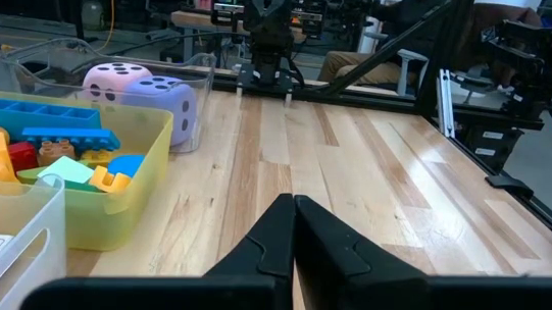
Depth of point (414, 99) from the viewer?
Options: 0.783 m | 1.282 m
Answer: 0.783 m
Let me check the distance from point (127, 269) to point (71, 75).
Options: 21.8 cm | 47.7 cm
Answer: 47.7 cm
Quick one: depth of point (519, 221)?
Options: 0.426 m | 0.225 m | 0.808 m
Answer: 0.426 m
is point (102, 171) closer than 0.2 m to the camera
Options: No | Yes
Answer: No
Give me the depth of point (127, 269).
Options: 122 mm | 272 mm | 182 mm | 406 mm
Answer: 272 mm
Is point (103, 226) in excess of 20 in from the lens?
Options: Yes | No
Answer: No
